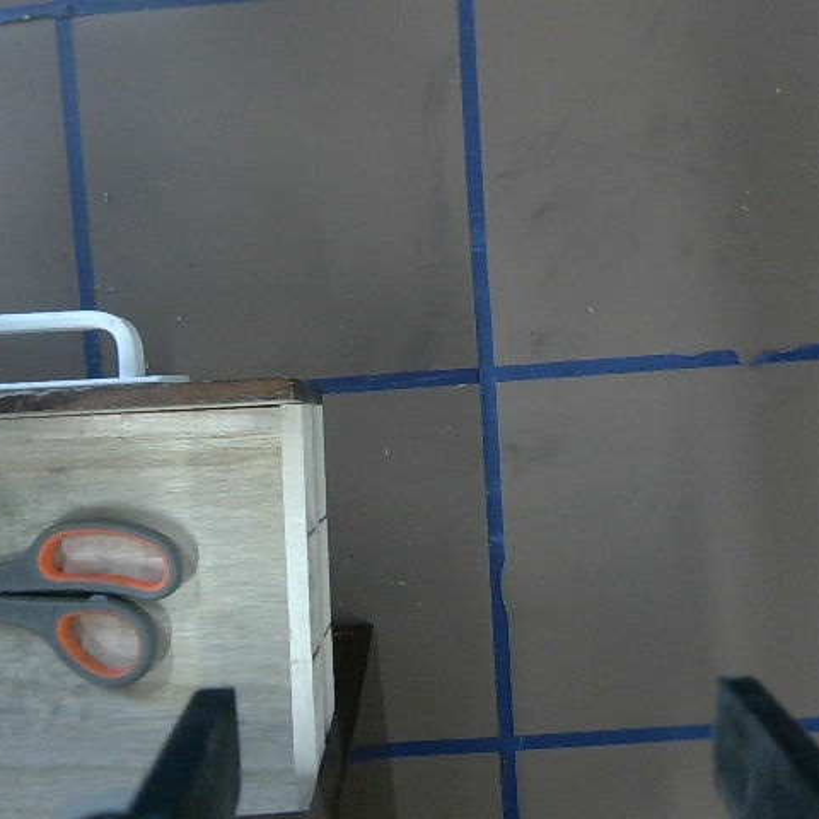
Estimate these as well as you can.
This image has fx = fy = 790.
<question>Left or right of the claw is the scissors at (63, 589)?</question>
<answer>Left.</answer>
<question>How far is the scissors at (63, 589) beyond where the jaws currently end, along the gripper axis (centimeters)?</question>
<answer>~21.1 cm.</answer>
